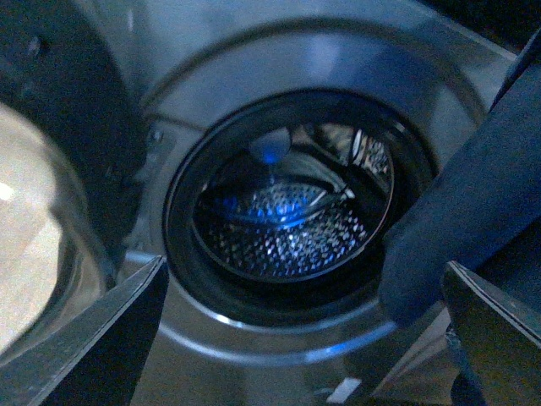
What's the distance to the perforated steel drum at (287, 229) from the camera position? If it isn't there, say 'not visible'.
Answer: 34.6 inches
